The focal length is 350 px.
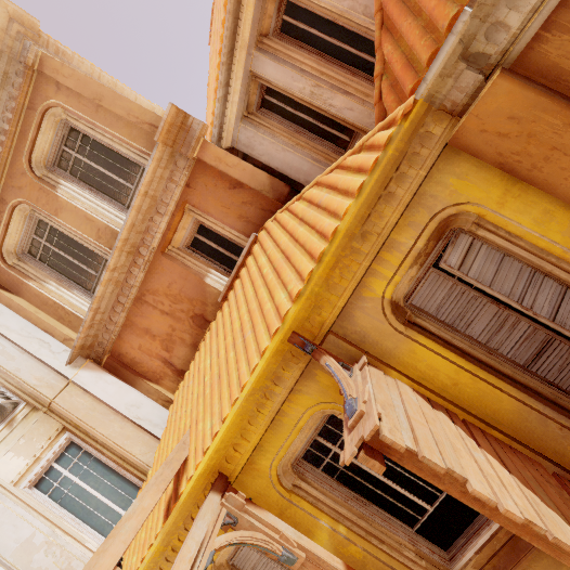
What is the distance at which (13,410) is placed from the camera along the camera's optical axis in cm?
688

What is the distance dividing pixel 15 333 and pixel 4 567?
4275 millimetres

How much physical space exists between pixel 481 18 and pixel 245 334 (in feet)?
13.9

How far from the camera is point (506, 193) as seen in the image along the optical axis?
4039 millimetres

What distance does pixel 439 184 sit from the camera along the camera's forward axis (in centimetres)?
412

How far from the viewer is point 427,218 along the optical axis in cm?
420

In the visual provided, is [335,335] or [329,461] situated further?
[329,461]

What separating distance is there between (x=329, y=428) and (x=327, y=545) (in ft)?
5.40

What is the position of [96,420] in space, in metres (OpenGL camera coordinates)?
(-3.92, -2.83, -6.95)

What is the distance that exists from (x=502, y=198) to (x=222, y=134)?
674 centimetres

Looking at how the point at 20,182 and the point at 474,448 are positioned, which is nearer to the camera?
the point at 474,448

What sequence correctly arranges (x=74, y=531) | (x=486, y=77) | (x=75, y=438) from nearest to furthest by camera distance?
(x=486, y=77) < (x=74, y=531) < (x=75, y=438)

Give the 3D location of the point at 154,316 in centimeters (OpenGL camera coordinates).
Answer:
(-287, -70, -741)

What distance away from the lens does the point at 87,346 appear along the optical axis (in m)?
7.42

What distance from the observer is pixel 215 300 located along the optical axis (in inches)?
281

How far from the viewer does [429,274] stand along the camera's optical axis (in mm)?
4544

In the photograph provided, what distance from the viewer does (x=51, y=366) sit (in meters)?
7.17

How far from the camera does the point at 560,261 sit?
417 centimetres

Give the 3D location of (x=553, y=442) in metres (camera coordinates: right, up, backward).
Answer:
(3.21, -1.90, -4.43)

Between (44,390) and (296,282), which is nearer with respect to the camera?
(296,282)

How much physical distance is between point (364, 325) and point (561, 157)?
2.66m

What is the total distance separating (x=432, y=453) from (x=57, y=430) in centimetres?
717

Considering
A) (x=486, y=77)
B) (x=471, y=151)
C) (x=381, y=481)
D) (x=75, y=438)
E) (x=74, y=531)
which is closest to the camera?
(x=486, y=77)
